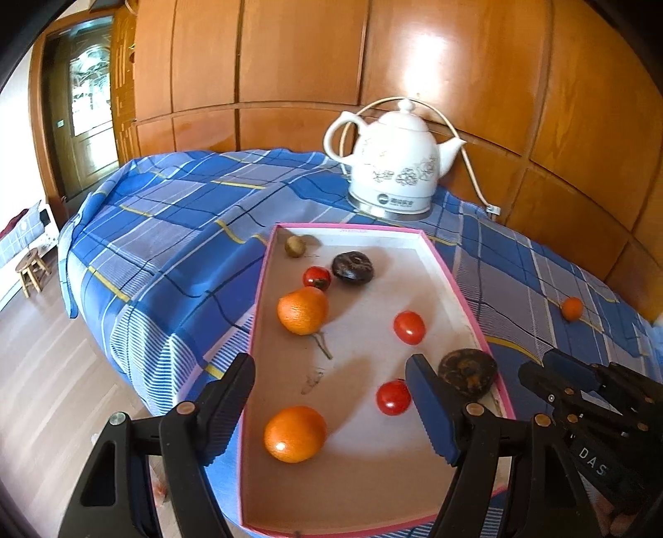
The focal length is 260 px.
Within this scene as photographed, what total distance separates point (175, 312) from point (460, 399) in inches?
9.73

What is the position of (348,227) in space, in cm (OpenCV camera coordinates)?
(2.3, -7.4, 30.6)

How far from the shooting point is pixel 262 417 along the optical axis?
0.517ft

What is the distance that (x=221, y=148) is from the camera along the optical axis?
70.2 centimetres

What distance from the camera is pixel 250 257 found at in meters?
0.269

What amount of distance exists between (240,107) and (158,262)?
590mm

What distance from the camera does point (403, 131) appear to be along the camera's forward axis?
0.316m

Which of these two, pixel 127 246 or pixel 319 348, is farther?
pixel 127 246

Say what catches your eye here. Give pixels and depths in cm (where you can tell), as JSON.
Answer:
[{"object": "large orange", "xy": [294, 433], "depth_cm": 12.6}, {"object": "small orange fruit", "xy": [572, 308]}, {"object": "white ceramic electric kettle", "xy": [394, 170], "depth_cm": 33.7}, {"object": "dark wrinkled fruit", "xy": [468, 373], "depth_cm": 16.3}, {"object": "blue plaid cloth", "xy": [174, 232], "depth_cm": 33.1}, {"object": "small brown fruit", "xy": [294, 246], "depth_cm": 28.1}]

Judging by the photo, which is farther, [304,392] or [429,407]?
[304,392]

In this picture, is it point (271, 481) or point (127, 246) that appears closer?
point (271, 481)

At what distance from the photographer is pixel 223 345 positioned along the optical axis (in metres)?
0.201

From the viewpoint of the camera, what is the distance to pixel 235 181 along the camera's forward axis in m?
0.479

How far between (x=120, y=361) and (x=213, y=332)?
0.146 metres

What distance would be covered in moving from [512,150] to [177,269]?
0.626 m

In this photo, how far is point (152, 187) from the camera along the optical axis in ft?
1.573

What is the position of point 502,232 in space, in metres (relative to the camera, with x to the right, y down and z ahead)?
(0.352, -0.114, 0.422)

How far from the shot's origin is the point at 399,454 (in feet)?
0.473
